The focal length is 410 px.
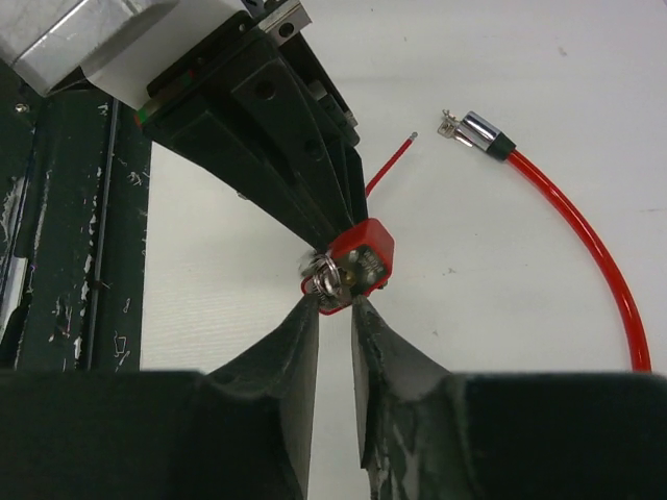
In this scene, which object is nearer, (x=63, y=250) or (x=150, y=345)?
(x=150, y=345)

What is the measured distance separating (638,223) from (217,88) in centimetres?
44.2

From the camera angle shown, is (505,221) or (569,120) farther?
(569,120)

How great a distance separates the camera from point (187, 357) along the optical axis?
0.32 m

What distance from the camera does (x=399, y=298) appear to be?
1.159ft

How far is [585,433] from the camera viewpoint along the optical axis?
0.03m

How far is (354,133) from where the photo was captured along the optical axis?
221mm

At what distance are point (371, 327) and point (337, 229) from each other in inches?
3.49

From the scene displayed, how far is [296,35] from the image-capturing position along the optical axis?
163 mm

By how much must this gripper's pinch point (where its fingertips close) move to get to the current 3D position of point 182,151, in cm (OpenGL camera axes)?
(-5.8, 5.8, -0.6)

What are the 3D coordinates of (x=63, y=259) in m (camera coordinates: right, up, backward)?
(-0.227, -0.004, -0.335)

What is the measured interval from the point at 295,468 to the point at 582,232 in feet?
1.32

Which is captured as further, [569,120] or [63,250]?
[569,120]

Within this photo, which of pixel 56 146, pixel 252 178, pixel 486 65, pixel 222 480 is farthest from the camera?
pixel 486 65

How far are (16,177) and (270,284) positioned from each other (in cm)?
24.7

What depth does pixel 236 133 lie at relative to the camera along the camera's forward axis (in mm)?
159

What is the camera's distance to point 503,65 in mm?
491

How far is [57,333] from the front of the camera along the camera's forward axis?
31.1cm

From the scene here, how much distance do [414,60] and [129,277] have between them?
387mm

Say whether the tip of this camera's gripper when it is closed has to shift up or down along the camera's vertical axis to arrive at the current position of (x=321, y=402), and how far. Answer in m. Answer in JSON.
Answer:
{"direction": "down", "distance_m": 0.095}

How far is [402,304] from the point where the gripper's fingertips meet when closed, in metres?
0.21

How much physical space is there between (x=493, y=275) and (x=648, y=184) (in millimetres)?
227

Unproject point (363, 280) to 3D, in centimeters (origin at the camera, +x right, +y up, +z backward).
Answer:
(0.9, -0.9, -14.6)

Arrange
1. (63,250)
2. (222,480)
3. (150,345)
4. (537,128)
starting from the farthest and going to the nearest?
1. (537,128)
2. (63,250)
3. (150,345)
4. (222,480)

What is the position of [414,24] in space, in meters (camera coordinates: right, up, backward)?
(0.096, 0.287, -0.503)

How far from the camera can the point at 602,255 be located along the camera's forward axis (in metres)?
0.38

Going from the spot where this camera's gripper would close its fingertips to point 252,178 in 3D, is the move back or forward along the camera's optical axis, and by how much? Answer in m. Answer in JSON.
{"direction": "forward", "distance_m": 0.023}
